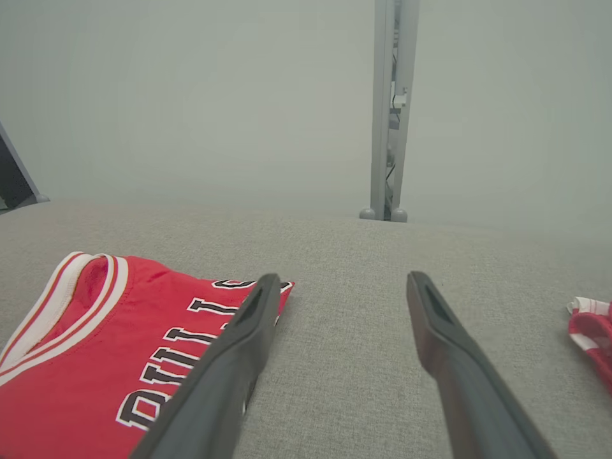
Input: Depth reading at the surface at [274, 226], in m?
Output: 0.449 meters
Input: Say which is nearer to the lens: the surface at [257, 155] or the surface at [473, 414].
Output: The surface at [473, 414]
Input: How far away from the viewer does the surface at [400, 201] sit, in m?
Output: 0.727 meters
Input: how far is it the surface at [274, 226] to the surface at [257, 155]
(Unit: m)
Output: 0.355 meters
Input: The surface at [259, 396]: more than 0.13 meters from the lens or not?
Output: Yes
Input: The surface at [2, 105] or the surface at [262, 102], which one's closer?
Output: The surface at [262, 102]
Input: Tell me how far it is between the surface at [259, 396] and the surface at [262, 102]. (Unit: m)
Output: 0.613 meters
